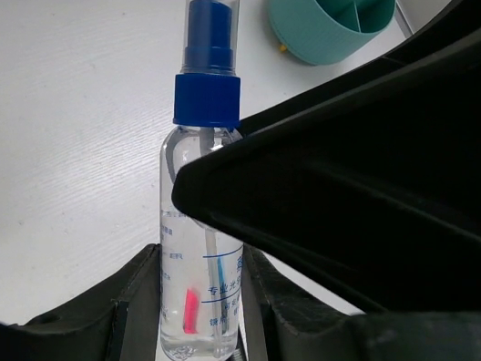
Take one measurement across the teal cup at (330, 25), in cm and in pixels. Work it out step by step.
True span ≈ 14.4 cm
Opposite edges: (271, 25), (386, 25)
Span in the image = 386 - 271 = 115 px
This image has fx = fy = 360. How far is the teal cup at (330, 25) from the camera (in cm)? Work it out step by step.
Distance from the camera = focal length * true span / span in the image = 360 * 14.4 / 115 = 45.1 cm
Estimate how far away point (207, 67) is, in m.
0.112
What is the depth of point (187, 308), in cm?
12.9
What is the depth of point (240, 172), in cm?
8.7
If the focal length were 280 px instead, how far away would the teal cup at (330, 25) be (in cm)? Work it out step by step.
Distance from the camera = focal length * true span / span in the image = 280 * 14.4 / 115 = 35.1 cm
